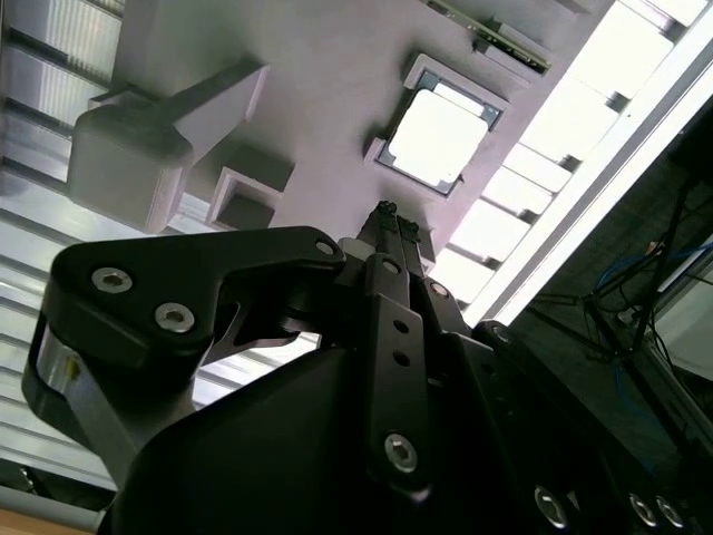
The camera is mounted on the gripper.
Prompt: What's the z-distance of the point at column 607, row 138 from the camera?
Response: Maybe 255 mm.

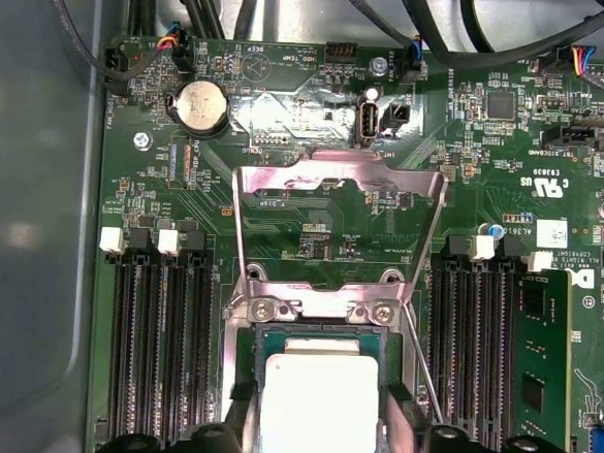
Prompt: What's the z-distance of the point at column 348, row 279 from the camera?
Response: Maybe 165 mm.

